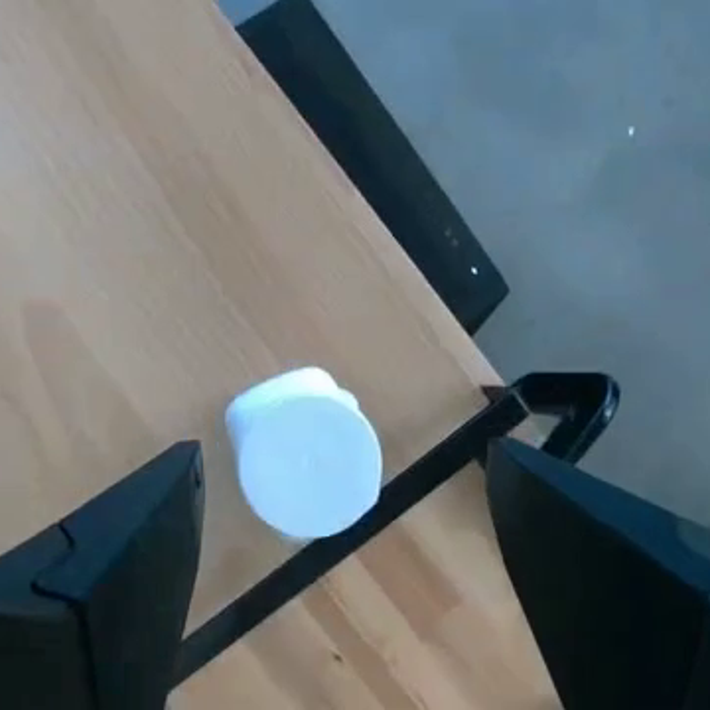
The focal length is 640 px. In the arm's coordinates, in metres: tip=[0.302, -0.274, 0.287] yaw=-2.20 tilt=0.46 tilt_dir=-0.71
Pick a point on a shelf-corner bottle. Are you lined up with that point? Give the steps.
Shelf-corner bottle: pixel (306, 452)
Going straight down, the gripper lands at: (325, 447)
Error right in the picture: about -0.005 m
Error up in the picture: about -0.001 m
Picture right, in the arm's axes = (cos(yaw), sin(yaw)) = (cos(-2.20), sin(-2.20)) = (-0.589, -0.808)
Picture up, in the arm's axes = (-sin(yaw), cos(yaw)) = (0.808, -0.589)
Move = error right * picture right + error up * picture up = -0.005 * (-0.589, -0.808) + (-0.001) * (0.808, -0.589) = (0.002, 0.005) m
Goal = tip + move = (0.302, -0.274) + (0.002, 0.005) = (0.304, -0.269) m
Length of the move = sqrt(0.002^2 + 0.005^2) = 0.005 m
Lined up (within 0.02 m)? 0.005 < 0.02, so yes
